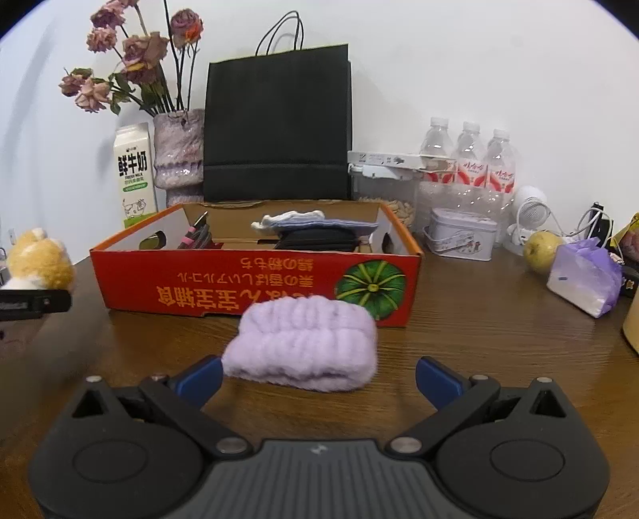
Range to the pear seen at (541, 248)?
about 35 cm

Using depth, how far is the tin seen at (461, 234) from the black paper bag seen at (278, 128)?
about 33 cm

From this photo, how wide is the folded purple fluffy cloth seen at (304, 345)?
about 6 cm

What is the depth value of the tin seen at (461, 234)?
about 41 cm

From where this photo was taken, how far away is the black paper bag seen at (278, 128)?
about 42 cm

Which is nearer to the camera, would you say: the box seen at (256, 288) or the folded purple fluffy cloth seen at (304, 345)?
the folded purple fluffy cloth

